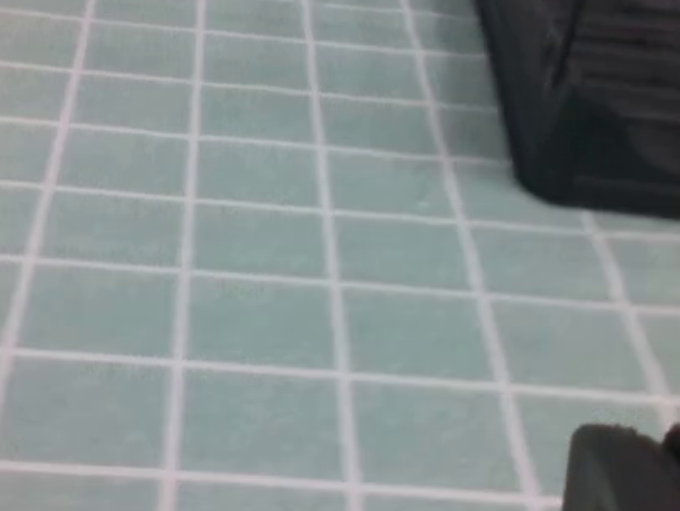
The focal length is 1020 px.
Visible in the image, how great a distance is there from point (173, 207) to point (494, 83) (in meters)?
0.180

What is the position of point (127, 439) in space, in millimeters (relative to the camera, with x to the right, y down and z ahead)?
(-61, 53, 290)

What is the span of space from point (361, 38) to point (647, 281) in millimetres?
203

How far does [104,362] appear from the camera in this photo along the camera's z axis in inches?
12.32

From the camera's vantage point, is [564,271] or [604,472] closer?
[604,472]

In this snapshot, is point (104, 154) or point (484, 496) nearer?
point (484, 496)

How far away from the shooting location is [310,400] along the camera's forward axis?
12.26 inches

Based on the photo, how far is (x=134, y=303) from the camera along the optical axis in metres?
0.337

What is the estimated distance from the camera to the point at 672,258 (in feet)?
1.275

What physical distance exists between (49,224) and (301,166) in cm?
10.5

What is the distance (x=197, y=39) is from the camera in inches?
19.30

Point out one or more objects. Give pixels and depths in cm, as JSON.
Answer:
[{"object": "checked table", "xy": [151, 291], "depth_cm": 34.3}]

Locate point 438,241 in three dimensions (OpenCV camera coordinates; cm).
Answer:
(3.7, -0.5, 38.4)

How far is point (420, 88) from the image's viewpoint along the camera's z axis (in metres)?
0.475

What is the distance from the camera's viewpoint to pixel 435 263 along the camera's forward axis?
14.68 inches

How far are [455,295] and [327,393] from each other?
70 millimetres

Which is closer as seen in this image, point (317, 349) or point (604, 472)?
point (604, 472)

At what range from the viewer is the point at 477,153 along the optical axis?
1.430 ft
